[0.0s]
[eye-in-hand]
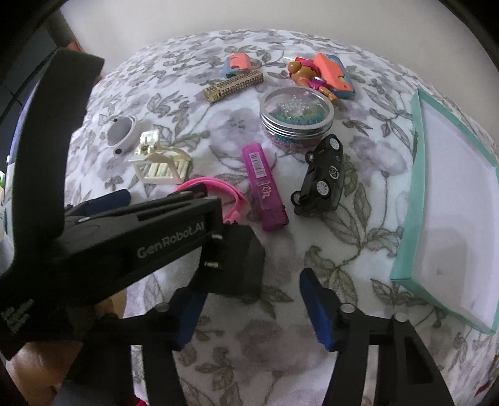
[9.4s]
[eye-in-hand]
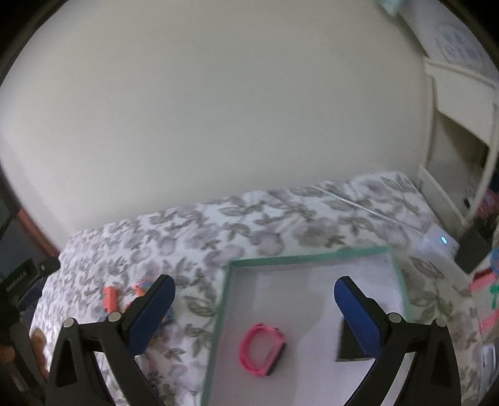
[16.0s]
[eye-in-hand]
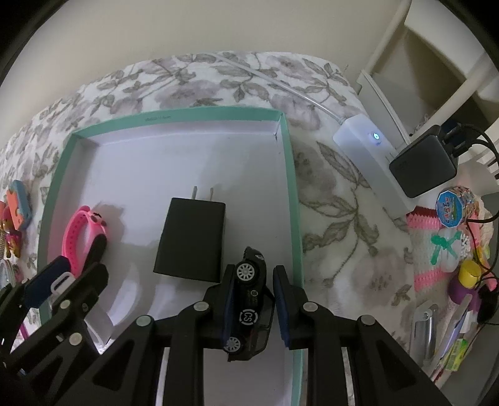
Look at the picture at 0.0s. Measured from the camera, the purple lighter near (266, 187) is 0.15 metres away.
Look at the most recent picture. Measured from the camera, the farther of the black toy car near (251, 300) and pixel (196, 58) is pixel (196, 58).
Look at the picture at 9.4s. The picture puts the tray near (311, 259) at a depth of 0.24 metres.
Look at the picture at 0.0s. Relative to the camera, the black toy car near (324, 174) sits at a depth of 0.13 metres.
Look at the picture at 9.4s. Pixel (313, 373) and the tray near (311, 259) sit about 0.15 metres from each other.
